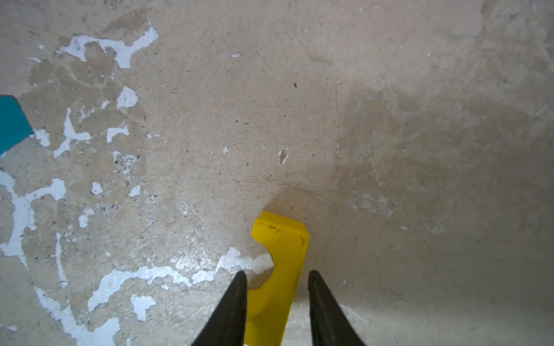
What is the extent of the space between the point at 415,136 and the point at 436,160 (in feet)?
0.06

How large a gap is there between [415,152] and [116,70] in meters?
0.20

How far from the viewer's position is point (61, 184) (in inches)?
5.14

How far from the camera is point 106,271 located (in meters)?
0.13

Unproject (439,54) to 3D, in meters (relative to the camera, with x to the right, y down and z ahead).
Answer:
(0.106, -0.072, 0.126)

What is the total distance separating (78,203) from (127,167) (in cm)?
4.0

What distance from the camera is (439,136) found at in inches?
4.90

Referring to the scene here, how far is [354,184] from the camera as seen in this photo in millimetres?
125

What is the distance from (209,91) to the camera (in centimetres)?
13.0

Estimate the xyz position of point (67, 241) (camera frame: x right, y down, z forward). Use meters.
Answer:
(-0.139, 0.043, 0.129)

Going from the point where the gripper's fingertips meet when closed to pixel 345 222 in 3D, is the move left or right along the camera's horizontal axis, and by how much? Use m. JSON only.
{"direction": "right", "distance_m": 0.045}

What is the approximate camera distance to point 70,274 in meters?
0.13

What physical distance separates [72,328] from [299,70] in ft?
0.71

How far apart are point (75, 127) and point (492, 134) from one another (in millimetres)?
274

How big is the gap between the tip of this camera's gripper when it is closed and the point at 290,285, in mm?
8

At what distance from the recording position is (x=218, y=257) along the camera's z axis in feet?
0.41

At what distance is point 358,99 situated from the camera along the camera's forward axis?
12.7 centimetres

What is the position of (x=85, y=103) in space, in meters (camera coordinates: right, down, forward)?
(-0.130, -0.044, 0.132)

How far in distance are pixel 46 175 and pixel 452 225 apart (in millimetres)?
268

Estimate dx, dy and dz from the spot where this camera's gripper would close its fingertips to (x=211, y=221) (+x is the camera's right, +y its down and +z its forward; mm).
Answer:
(-41, -20, 33)

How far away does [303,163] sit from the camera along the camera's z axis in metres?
0.13

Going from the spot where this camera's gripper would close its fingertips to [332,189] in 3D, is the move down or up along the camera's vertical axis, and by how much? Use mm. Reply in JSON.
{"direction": "up", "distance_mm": 40}
